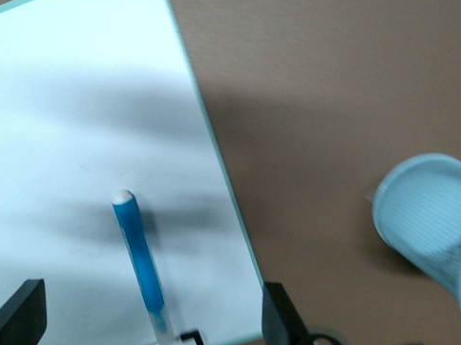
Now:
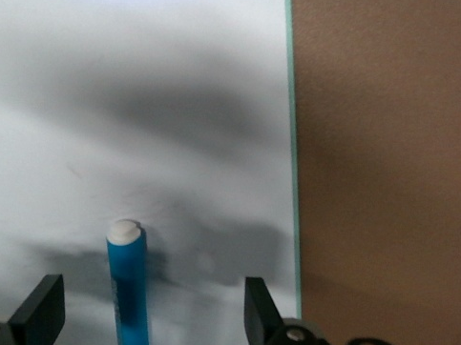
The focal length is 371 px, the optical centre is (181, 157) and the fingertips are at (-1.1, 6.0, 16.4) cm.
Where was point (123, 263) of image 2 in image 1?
[125, 216]
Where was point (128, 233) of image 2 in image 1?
[124, 196]
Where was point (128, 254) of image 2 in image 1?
[126, 210]
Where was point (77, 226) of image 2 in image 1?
[92, 200]
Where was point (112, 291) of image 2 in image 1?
[122, 234]
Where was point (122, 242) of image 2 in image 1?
[121, 202]
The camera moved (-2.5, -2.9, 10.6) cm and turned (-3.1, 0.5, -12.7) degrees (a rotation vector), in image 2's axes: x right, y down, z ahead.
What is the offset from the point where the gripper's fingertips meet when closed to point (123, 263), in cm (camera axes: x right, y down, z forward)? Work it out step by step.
In image 1: (125, 216)
Lens distortion: small
Corrected for the turn = (125, 216) rotated by (3.1, -0.5, 12.7) degrees = (113, 182)
Parallax in y = 182 - 263 = -81 px
Pixels from centre = 182 - 157 = 25 px
Depth = (focal length * move down - pixels from centre * move ahead) / parallax = (371 * (-2.9) - 25 * 10.6) / (-81) = (-1075.9 - 265) / (-81) = -1340.9 / (-81) = 16.6 cm
Right of the camera = (x - centre x) * depth / focal length = (123 - 181) * 16.6 / 371 = -2.6 cm
Down from the camera = (y - centre y) * depth / focal length = (263 - 157) * 16.6 / 371 = 4.7 cm
From the fingertips = (right, down, depth) - fingertips = (-2.6, 4.7, 16.6) - (-1.1, 6.0, 16.4) = (-1.5, -1.3, 0.2) cm
Would the fingertips close on that exact spot? maybe
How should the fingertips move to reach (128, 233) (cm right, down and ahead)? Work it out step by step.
In image 1: (124, 196)
Lens distortion: small
Corrected for the turn = (124, 196) rotated by (3.1, -0.5, 12.7) degrees = (116, 162)
Parallax in y = 162 - 233 = -71 px
Pixels from centre = 162 - 157 = 5 px
Depth = (focal length * move down - pixels from centre * move ahead) / parallax = (371 * (-2.9) - 5 * 10.6) / (-71) = (-1075.9 - 53) / (-71) = -1128.9 / (-71) = 15.9 cm
Right of the camera = (x - centre x) * depth / focal length = (128 - 181) * 15.9 / 371 = -2.3 cm
Down from the camera = (y - centre y) * depth / focal length = (233 - 157) * 15.9 / 371 = 3.3 cm
From the fingertips = (right, down, depth) - fingertips = (-2.3, 3.3, 15.9) - (-1.1, 6.0, 16.4) = (-1.2, -2.7, -0.5) cm
Would the fingertips close on that exact spot? no
